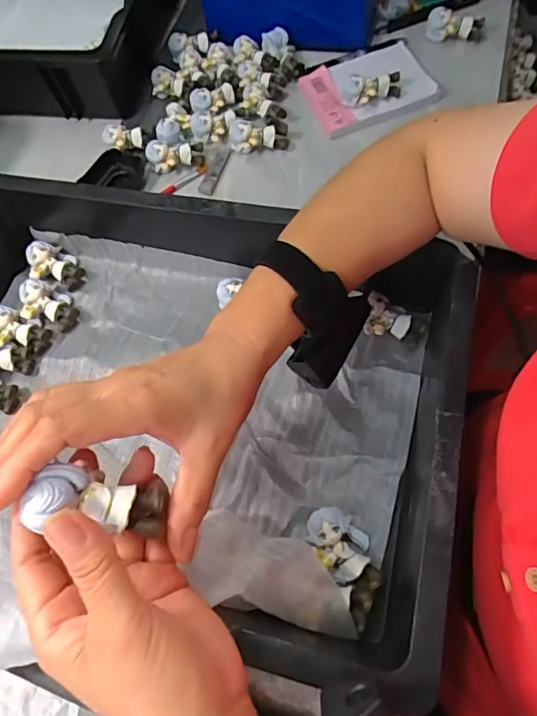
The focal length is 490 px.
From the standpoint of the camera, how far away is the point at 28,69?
0.508 metres

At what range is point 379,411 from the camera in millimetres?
400

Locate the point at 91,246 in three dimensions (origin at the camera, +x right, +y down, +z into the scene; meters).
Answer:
(-0.173, -0.109, 0.482)

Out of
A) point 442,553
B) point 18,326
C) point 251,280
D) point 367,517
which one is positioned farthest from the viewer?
point 18,326

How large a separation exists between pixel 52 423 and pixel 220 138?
1.330ft

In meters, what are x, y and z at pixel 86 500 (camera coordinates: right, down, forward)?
(-0.085, 0.066, 0.231)

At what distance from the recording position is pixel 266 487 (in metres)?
0.383

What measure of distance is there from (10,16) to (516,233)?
71.3cm

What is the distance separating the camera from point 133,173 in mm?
530

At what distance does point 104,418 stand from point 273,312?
4.65 inches

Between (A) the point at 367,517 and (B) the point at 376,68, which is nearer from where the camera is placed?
(A) the point at 367,517

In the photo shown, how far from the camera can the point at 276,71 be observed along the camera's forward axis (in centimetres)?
53.6

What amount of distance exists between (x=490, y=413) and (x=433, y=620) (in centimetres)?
23.3

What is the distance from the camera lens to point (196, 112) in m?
0.520

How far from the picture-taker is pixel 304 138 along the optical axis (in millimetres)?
520

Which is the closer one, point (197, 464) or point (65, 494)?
point (65, 494)

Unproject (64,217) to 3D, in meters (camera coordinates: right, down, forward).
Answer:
(-0.188, -0.130, 0.455)

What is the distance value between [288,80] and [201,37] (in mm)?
117

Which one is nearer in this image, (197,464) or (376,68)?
(197,464)

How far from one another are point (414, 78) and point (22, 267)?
44.1 centimetres

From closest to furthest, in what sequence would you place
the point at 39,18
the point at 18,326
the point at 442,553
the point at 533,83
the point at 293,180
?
1. the point at 442,553
2. the point at 18,326
3. the point at 293,180
4. the point at 533,83
5. the point at 39,18

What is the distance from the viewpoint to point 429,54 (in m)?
0.509

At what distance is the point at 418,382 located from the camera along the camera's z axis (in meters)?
0.401
